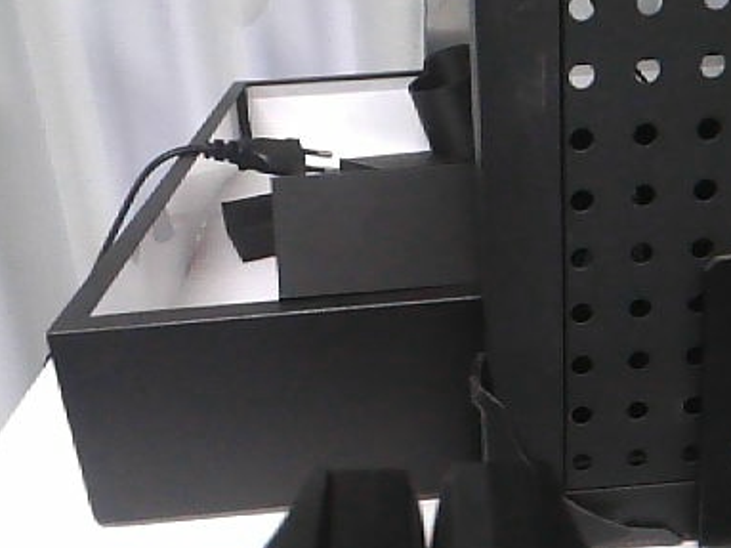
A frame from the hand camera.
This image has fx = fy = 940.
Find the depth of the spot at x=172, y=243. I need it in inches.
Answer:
roughly 17.0 inches
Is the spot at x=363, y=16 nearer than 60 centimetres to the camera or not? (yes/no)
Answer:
no
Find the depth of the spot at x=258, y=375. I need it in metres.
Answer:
roughly 0.295 metres
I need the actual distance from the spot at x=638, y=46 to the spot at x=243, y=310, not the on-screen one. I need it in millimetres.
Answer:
roughly 140 millimetres
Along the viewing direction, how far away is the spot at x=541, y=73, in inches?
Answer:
roughly 8.9 inches
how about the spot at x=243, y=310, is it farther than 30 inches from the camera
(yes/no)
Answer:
no
